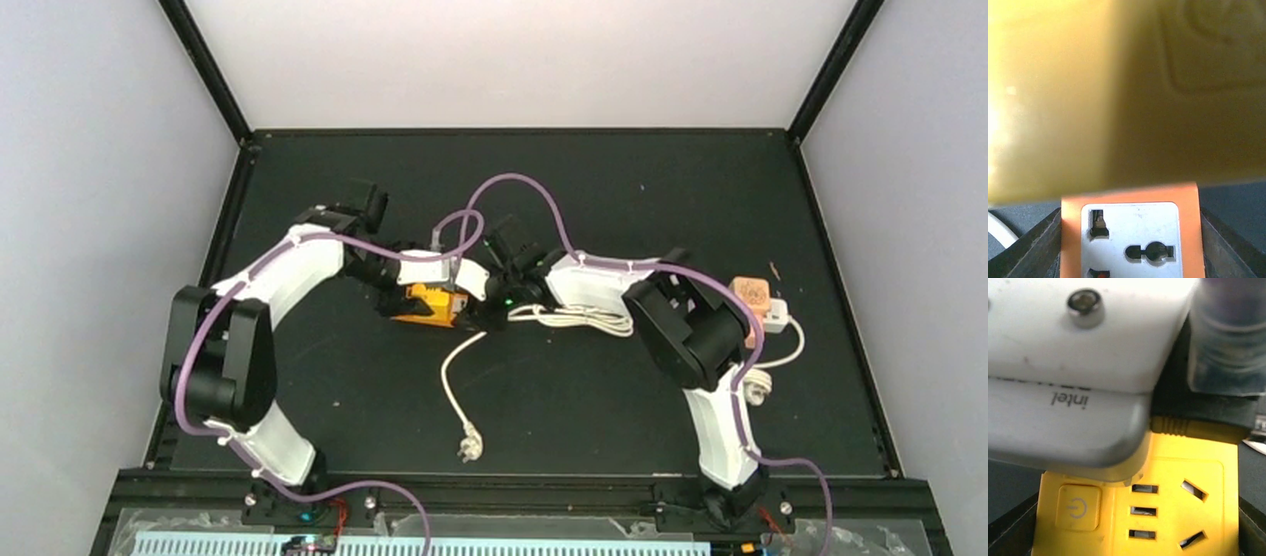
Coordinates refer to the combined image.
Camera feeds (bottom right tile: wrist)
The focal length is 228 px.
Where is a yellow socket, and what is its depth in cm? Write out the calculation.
Pixel: (1181, 509)
Edges: (1039, 494), (1237, 494)
Size in pixels = 1237 − 1039 = 198 px
True size ≈ 6.7 cm
Distance = focal length × true size ÷ size in pixels = 228 × 6.7 ÷ 198 = 7.7 cm
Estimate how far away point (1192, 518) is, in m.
0.074
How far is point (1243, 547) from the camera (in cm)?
7.0
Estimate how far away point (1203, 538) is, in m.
0.072
